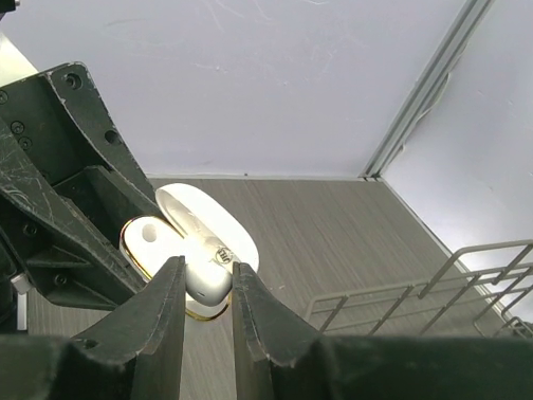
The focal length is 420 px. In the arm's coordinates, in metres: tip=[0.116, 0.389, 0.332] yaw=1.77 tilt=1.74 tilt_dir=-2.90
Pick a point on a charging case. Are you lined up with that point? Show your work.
Charging case: at (200, 230)
Spot straight below the gripper: (207, 273)
Offset right in the picture: about -0.003 m
Offset up in the picture: about 0.024 m
Picture right, in the arm's axes = (cos(yaw), sin(yaw)) = (cos(1.77), sin(1.77)) = (-0.198, 0.980)
Picture up, in the arm's axes = (-sin(yaw), cos(yaw)) = (-0.980, -0.198)
Move = offset right * picture right + offset up * picture up = -0.003 * (-0.198, 0.980) + 0.024 * (-0.980, -0.198) = (-0.023, -0.008) m
Target = tip + move = (0.116, 0.389) + (-0.023, -0.008) = (0.093, 0.381) m
Length of the move = sqrt((-0.023)^2 + (-0.008)^2) = 0.024 m
Lined up (within 0.02 m)? 0.024 >= 0.02, so no
